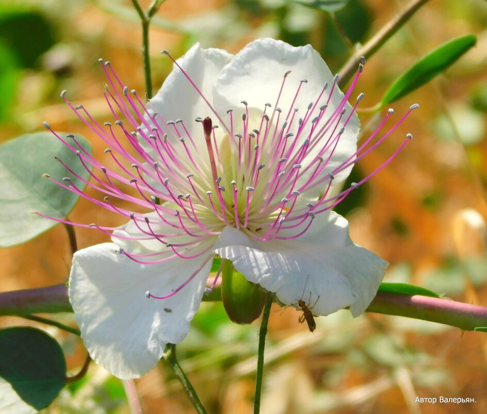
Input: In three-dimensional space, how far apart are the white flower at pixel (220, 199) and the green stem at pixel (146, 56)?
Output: 3.3 centimeters
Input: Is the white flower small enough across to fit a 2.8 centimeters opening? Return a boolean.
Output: false
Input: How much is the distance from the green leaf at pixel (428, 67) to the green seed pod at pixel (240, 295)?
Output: 6.0 centimeters
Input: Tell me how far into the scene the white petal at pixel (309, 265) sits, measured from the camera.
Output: 14.1 centimeters
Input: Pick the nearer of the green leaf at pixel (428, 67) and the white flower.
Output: the white flower
